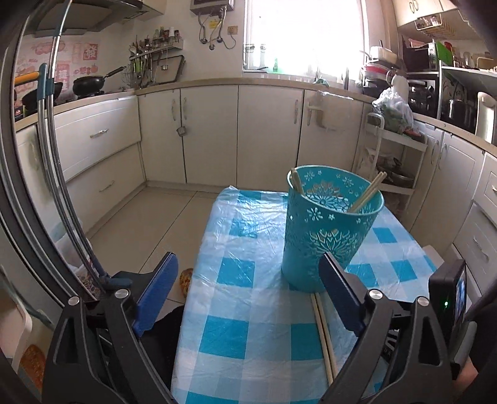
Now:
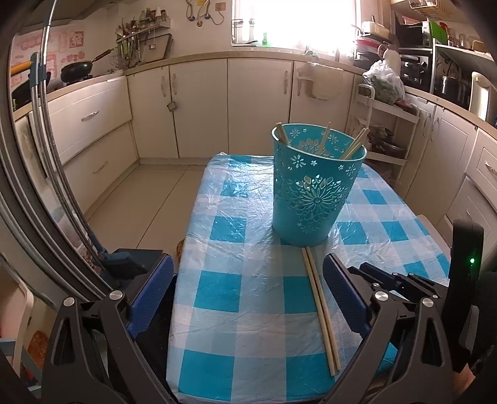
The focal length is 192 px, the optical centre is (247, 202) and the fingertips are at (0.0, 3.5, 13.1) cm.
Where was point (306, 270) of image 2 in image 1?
[314, 317]
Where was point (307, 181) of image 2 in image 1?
[322, 234]
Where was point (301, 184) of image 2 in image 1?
[316, 237]
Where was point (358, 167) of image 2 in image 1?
[374, 218]
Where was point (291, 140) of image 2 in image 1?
[305, 183]
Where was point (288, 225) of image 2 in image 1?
[299, 273]
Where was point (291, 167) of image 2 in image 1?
[307, 219]
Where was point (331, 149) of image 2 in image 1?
[345, 192]
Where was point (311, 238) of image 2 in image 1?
[320, 285]
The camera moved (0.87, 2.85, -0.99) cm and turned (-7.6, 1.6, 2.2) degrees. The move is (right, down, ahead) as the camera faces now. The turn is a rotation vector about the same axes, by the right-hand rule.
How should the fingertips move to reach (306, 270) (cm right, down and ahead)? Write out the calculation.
In image 1: (314, 317)
Lens distortion: too large to triangulate
Depth ≈ 25.2 cm
Right of the camera ≈ 8.4 cm
Down from the camera ≈ 9.7 cm
Offset = (right, down, depth) - fingertips = (8.4, 9.7, 25.2) - (0.0, 3.5, 13.1) = (8.4, 6.2, 12.1) cm
Would the fingertips close on that exact spot? no
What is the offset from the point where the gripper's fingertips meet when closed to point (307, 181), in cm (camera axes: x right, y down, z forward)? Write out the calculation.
In image 1: (322, 234)
Lens distortion: too large to triangulate
Depth ≈ 20.6 cm
Right of the camera ≈ 6.7 cm
Down from the camera ≈ -2.3 cm
Offset = (right, down, depth) - fingertips = (6.7, -2.3, 20.6) - (0.0, 3.5, 13.1) = (6.7, -5.8, 7.5) cm
Would the fingertips close on that exact spot? no
